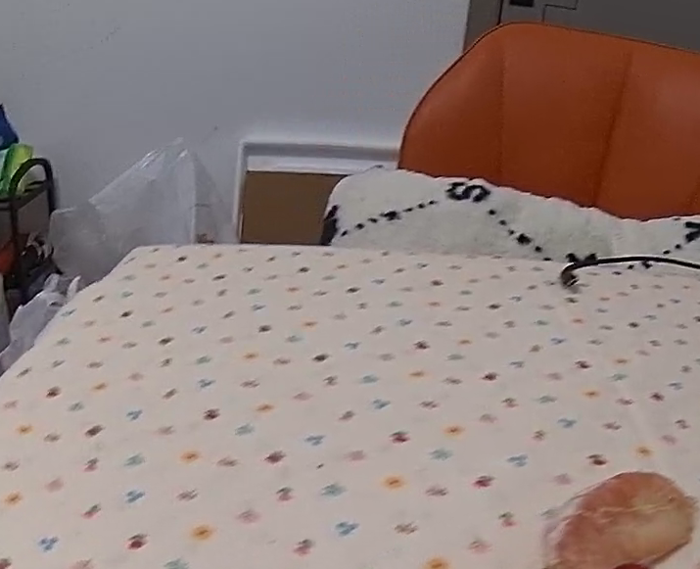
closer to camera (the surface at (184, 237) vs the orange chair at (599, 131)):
the orange chair at (599, 131)
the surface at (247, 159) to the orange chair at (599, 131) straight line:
1026 millimeters
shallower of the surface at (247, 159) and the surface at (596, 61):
the surface at (596, 61)
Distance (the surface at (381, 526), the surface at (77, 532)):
121 millimeters
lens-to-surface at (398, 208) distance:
833 millimeters
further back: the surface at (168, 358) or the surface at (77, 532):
the surface at (168, 358)
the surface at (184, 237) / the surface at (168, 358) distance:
1209 millimeters
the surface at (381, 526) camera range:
268 millimeters
